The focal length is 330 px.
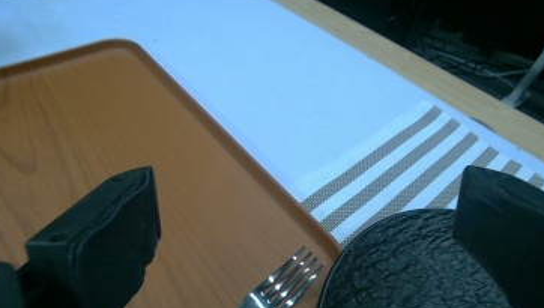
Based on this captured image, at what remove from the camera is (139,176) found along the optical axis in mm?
81

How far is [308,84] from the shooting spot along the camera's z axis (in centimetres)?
37.6

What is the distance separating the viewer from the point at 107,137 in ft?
0.974

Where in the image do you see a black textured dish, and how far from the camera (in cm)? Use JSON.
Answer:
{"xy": [409, 278], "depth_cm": 21.8}

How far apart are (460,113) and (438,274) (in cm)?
21.4

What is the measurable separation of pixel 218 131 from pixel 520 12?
1.860 meters

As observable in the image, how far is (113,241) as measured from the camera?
0.219ft

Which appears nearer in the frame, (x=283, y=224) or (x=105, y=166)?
(x=283, y=224)

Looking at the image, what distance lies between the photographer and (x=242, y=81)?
0.371m

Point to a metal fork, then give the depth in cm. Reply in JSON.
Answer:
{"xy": [277, 290], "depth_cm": 21.5}

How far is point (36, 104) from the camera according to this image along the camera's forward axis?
0.318 metres

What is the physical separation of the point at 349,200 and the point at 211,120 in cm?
14.4

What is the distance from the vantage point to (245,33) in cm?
44.4

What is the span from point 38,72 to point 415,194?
15.74 inches

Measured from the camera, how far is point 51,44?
1.293 ft

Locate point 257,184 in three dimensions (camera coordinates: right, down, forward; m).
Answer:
(-0.012, 0.025, 0.273)

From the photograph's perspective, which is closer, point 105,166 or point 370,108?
point 105,166

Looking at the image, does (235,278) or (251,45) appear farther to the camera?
(251,45)

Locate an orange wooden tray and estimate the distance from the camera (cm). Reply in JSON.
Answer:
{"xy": [48, 129], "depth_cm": 29.7}

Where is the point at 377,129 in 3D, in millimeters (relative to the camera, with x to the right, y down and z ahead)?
(109, -24, 333)
